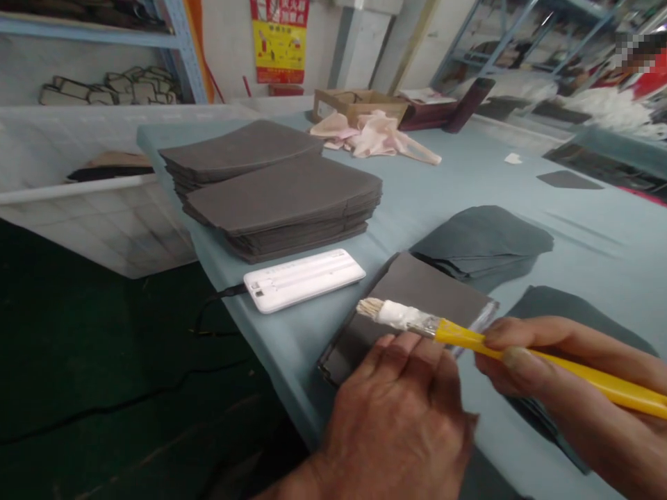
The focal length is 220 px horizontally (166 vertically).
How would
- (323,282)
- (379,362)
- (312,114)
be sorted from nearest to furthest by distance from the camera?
(379,362) → (323,282) → (312,114)

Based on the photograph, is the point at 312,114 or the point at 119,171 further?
the point at 119,171

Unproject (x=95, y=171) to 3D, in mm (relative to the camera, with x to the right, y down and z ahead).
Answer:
(-997, -432, 853)

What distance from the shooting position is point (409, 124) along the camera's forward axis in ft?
2.851

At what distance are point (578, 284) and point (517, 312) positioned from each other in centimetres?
15.3

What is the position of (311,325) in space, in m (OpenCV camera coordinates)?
(-0.026, 0.116, 0.249)

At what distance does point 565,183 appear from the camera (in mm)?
762

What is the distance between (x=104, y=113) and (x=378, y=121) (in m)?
1.114

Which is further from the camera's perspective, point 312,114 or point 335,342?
point 312,114

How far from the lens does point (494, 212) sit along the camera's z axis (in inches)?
16.53

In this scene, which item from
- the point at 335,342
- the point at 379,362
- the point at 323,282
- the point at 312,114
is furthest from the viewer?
the point at 312,114

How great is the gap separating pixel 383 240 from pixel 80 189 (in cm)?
83.3

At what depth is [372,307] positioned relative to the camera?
177 millimetres

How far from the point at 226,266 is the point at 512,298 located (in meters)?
0.430

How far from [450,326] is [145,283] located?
1.273 meters

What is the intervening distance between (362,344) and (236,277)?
18.4cm

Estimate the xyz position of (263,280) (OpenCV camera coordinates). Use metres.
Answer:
(-0.085, 0.048, 0.255)

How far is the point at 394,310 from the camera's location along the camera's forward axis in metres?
0.170

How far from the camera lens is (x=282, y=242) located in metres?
0.290

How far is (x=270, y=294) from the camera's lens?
244 mm

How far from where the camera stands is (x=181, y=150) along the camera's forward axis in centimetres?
26.8

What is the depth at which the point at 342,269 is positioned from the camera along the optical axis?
0.947ft
